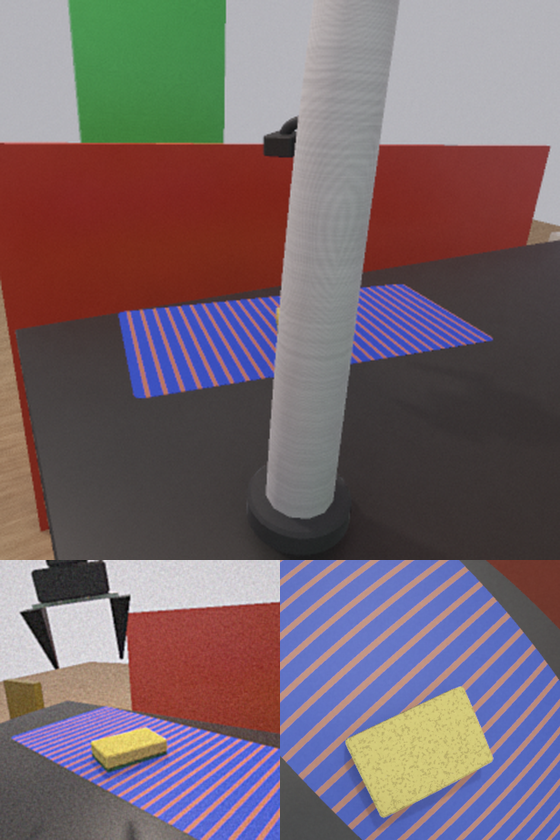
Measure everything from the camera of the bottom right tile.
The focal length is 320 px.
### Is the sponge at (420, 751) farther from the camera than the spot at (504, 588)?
No

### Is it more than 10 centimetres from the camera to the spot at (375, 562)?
Yes

